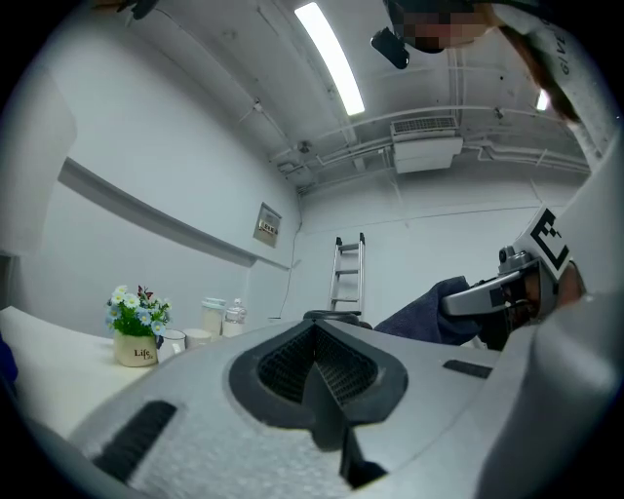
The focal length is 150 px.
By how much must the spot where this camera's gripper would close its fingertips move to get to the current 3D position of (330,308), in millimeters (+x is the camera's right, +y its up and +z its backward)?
(210, -693, -1618)

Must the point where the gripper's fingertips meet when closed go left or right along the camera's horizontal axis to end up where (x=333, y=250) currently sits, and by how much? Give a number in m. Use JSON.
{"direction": "right", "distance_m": 0.330}

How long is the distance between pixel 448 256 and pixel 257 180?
283.0cm

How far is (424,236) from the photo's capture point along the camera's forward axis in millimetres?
1753

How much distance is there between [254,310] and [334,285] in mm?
1126

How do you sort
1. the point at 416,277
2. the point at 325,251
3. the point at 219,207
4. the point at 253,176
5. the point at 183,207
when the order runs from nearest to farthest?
the point at 183,207, the point at 219,207, the point at 416,277, the point at 253,176, the point at 325,251

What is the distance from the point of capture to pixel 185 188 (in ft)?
3.540

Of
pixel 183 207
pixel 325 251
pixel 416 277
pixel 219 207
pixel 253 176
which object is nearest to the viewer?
pixel 183 207

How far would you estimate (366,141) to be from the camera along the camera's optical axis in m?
2.098

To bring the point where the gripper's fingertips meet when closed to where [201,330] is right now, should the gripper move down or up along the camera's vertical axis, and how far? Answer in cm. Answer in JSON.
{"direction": "down", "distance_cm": 20.2}

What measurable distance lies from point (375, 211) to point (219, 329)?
2390 millimetres

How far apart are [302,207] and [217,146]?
1.860m

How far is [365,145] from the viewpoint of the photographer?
196.7cm

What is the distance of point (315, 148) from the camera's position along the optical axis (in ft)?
7.200

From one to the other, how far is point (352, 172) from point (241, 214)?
7.211 feet

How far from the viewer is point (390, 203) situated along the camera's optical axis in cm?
214.5

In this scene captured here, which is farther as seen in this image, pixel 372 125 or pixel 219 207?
pixel 372 125

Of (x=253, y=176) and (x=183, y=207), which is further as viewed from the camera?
(x=253, y=176)

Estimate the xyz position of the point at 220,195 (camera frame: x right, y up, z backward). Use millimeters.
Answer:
(-1013, 584, -1430)

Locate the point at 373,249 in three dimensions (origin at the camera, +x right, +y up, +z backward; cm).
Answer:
(88.3, -1.5, -202.0)

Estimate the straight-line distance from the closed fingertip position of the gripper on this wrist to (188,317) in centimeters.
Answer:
169.6

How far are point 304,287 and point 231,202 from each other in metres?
1.574

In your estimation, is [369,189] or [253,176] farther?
[369,189]

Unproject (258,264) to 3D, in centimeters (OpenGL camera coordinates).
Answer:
(-73.9, -23.1, -196.1)

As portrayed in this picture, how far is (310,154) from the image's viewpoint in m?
2.208

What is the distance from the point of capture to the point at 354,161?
7.586 ft

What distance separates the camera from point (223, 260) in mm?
1563
